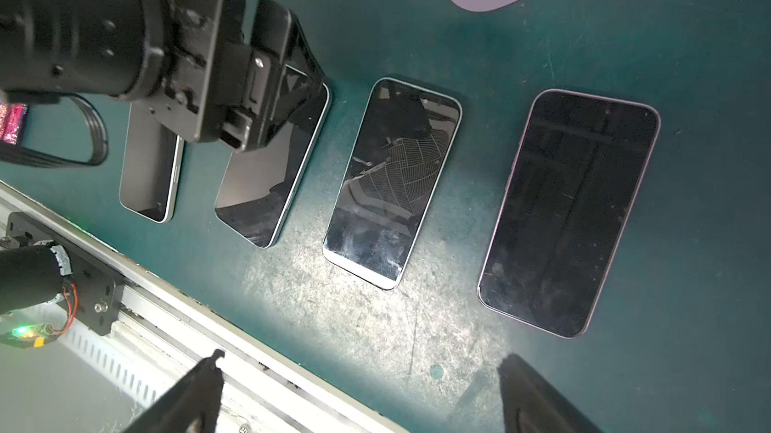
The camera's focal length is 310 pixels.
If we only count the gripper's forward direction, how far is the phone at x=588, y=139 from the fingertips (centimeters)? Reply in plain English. For the fingertips to be even with the phone at x=588, y=139, the arm must advance 13.0 centimeters.
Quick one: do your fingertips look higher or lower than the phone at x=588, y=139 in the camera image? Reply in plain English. The fingertips are lower in the camera image.
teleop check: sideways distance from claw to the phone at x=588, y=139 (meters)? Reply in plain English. Compared with the fingertips, the phone at x=588, y=139 sits off to the side by 0.148 meters to the right.
